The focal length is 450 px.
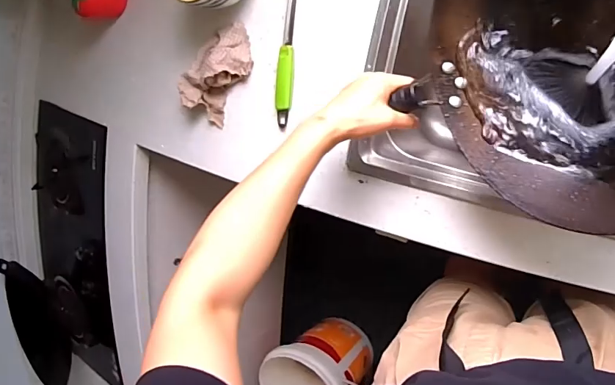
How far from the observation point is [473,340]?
45.3 centimetres

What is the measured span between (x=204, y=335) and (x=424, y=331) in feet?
1.096

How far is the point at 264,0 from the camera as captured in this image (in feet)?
2.209

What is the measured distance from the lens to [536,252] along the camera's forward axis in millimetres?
524

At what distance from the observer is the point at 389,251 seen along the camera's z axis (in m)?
1.712

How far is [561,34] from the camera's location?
0.403 m

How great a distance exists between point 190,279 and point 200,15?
0.532 meters

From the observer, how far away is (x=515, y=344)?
430 millimetres

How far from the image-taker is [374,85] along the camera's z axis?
1.560 ft

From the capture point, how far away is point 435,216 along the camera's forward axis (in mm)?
581

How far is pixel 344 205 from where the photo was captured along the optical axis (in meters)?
0.646

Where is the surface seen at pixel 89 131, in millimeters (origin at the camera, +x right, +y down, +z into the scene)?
(-529, -127, 977)

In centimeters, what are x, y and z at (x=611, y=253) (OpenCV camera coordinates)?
(37.5, 8.4, 47.2)

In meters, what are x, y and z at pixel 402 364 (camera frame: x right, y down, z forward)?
(0.103, 0.208, 0.513)
